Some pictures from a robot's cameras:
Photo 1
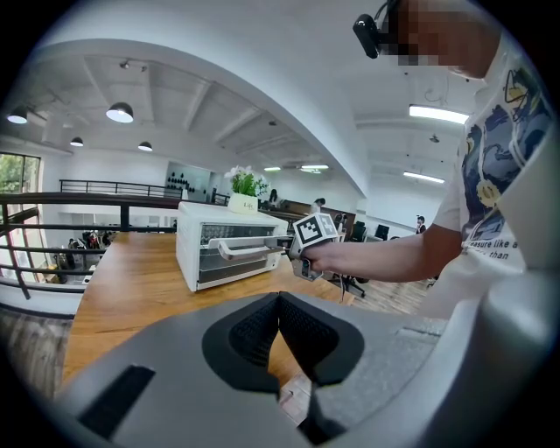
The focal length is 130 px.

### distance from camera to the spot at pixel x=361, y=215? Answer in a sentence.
The camera sees the spot at pixel x=361, y=215 at a depth of 5.13 m.

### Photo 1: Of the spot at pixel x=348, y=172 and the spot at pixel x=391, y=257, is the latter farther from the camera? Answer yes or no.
No

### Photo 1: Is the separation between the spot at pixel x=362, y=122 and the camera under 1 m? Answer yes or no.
No

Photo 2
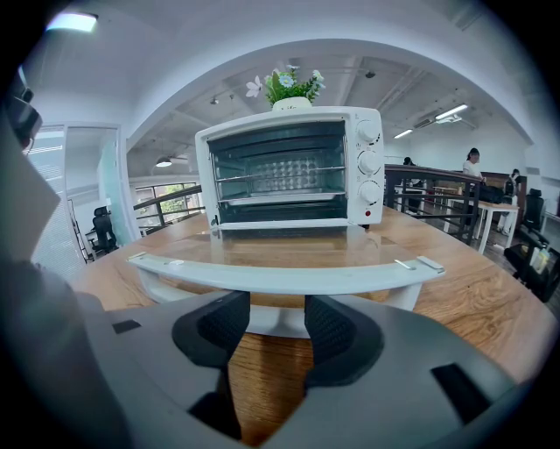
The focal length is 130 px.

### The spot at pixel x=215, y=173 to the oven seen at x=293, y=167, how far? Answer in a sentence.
A straight line from the spot at pixel x=215, y=173 to the oven seen at x=293, y=167 would be 0.30 m long.

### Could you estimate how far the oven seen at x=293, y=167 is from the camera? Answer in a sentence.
The oven seen at x=293, y=167 sits 0.49 m from the camera.

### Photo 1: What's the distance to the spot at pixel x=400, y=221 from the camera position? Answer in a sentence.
The spot at pixel x=400, y=221 is at a depth of 4.08 m.

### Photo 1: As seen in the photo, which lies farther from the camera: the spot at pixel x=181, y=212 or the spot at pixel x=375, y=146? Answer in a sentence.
Looking at the spot at pixel x=181, y=212 and the spot at pixel x=375, y=146, the one further back is the spot at pixel x=375, y=146.

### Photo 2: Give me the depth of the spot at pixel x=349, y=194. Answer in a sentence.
The range from the camera to the spot at pixel x=349, y=194 is 0.27 m.

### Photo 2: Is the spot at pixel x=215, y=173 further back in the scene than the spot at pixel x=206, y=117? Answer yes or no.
No

